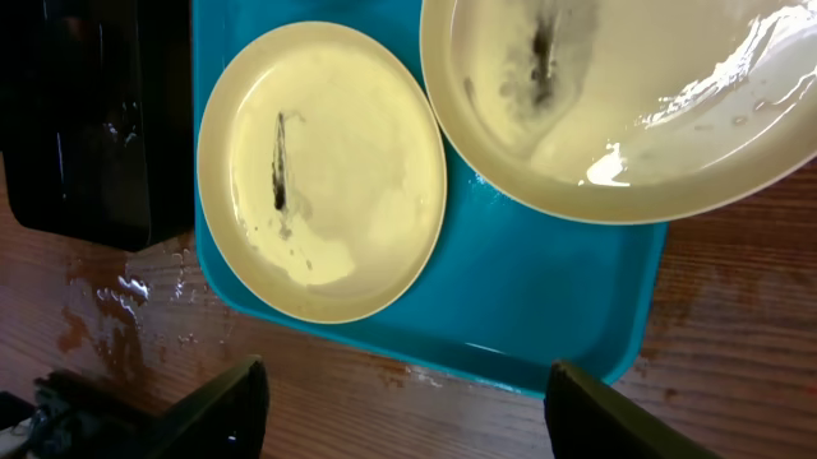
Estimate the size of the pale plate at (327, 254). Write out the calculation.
Actual span ≈ 18.6 cm
Opposite edges: (303, 24), (340, 321)
Span in the image = √((340 − 303)² + (321 − 24)²) = 299 px
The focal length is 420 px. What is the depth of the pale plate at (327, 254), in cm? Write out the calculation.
Depth = focal length × actual span ÷ span in the image = 420 × 18.6 ÷ 299 = 26.1 cm
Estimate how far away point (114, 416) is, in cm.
39.2
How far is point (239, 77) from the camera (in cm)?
27.2
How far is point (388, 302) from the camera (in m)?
0.250
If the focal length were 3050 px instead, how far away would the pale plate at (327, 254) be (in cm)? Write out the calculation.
Depth = focal length × actual span ÷ span in the image = 3050 × 18.6 ÷ 299 = 189.7 cm
